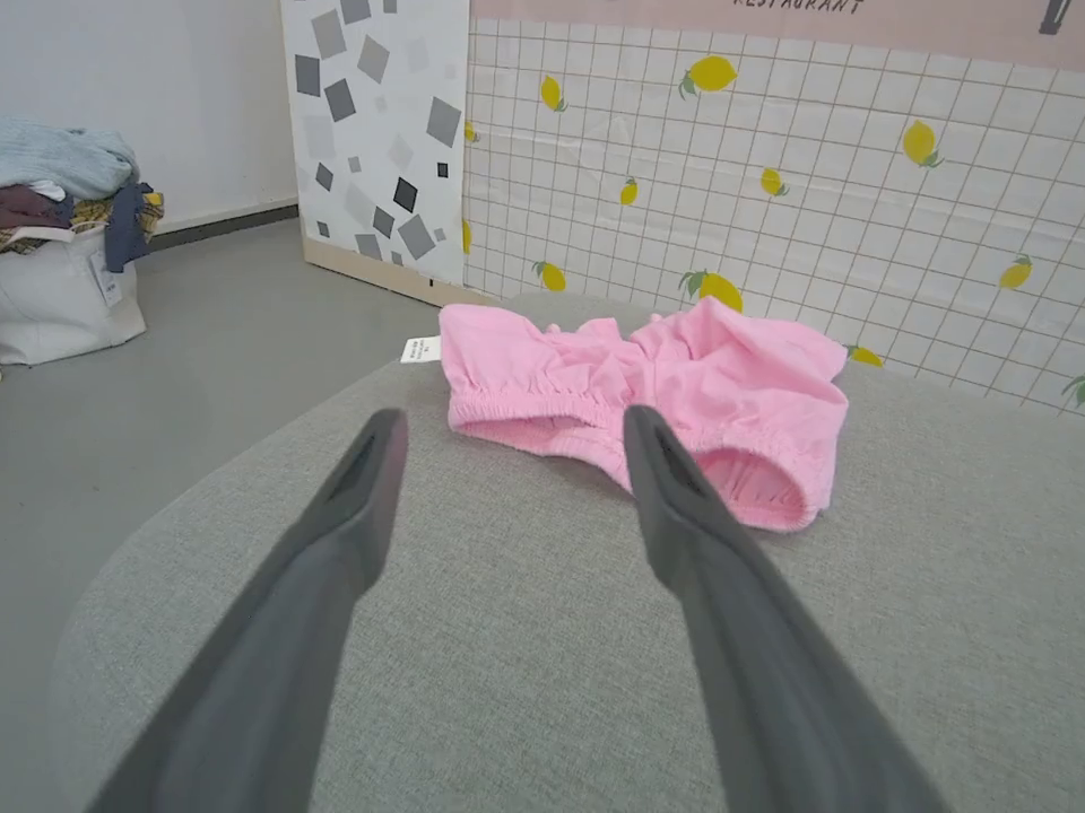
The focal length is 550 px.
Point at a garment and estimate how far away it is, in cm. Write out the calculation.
Location: (730, 370)
Endpoints: (440, 328), (836, 442)
Size in the image = sqrt((836 - 440)**2 + (442 - 328)**2) = 412 px
True size ~ 23.6 cm
Depth = focal length * true size / size in the image = 550 * 23.6 / 412 = 31.5 cm
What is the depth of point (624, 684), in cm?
21.7
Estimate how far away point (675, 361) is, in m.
0.329
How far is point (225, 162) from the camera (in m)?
1.710
